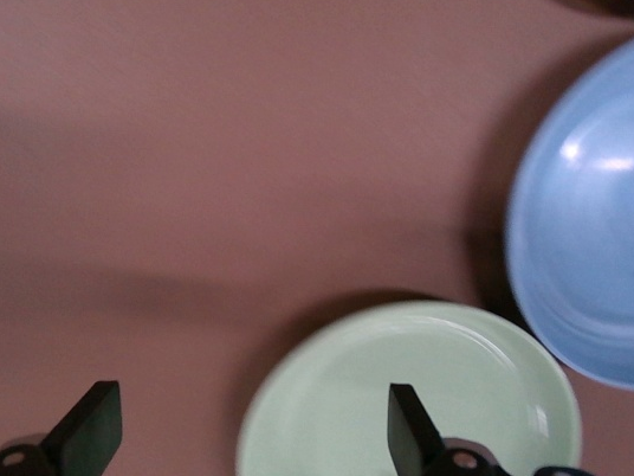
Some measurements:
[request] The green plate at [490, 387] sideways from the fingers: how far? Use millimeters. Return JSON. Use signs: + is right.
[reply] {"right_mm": 136}
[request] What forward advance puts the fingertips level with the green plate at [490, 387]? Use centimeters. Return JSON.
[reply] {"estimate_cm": 11.0}
